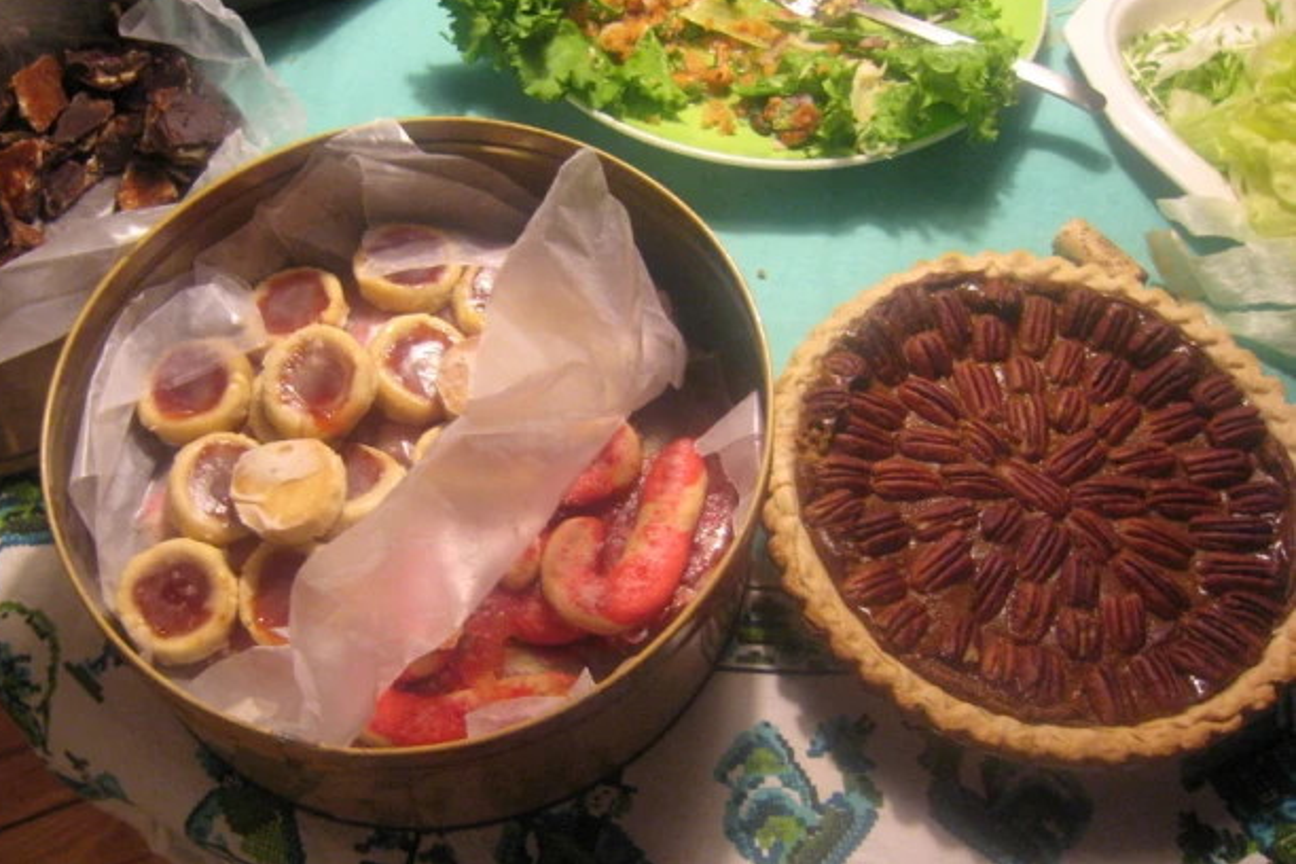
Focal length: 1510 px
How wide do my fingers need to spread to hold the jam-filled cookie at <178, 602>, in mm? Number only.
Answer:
45
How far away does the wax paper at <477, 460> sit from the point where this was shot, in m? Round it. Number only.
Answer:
0.50
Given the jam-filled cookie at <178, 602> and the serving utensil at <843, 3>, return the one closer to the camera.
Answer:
jam-filled cookie
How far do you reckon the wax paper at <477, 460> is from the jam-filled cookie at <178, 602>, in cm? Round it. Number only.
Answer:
13
